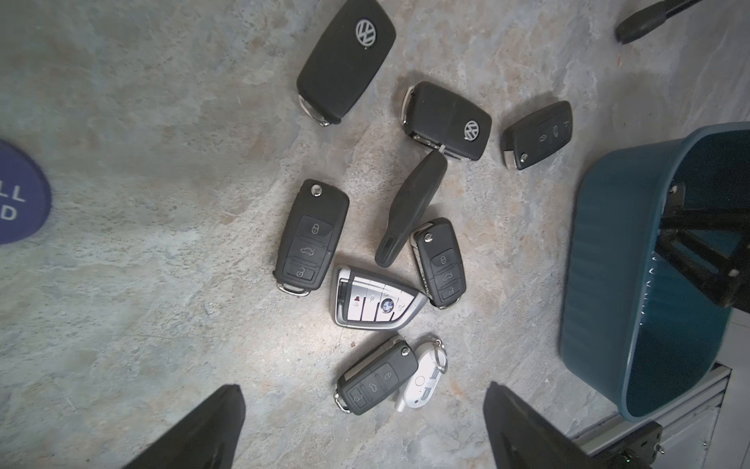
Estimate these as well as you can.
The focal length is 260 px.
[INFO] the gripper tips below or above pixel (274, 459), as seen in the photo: Above
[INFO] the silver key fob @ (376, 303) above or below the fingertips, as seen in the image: Above
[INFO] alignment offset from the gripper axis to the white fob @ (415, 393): Right: 4.1 centimeters, down: 11.3 centimeters
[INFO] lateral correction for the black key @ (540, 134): Right
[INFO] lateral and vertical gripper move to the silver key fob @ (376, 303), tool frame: Right: 0.7 centimeters, down: 3.1 centimeters
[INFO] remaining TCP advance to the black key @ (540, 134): 14.9 centimeters
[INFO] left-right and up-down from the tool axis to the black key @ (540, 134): Right: 13.2 centimeters, up: 6.8 centimeters
